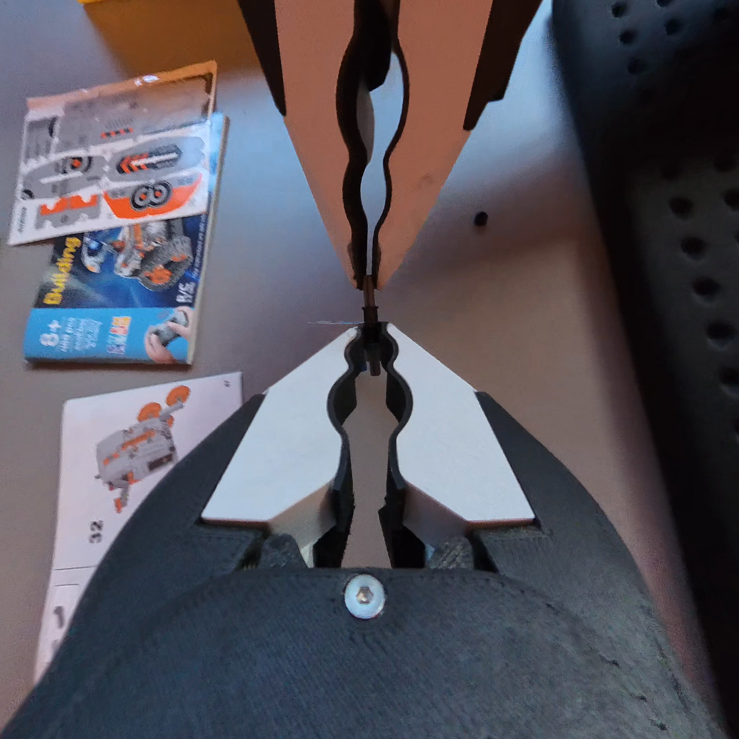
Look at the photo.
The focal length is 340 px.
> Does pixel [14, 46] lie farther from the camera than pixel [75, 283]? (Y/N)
Y
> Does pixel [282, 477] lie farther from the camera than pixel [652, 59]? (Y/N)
N
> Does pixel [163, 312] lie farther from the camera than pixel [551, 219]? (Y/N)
Y
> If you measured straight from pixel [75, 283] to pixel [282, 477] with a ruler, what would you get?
10.4 inches
